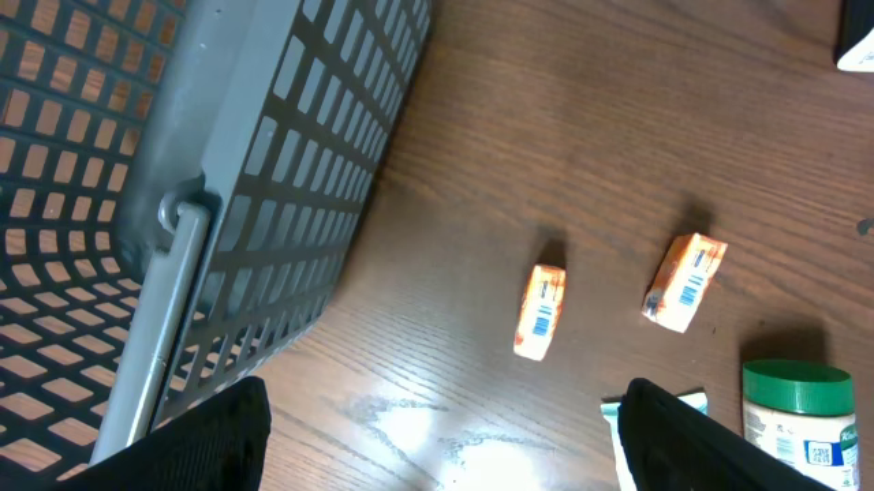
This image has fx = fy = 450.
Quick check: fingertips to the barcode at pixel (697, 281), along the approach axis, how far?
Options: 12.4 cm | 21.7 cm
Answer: 21.7 cm
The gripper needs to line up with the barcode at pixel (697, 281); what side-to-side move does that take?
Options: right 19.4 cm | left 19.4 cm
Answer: right 19.4 cm
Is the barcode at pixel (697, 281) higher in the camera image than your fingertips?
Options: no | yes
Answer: yes
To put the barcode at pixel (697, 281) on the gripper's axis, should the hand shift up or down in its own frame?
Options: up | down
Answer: down
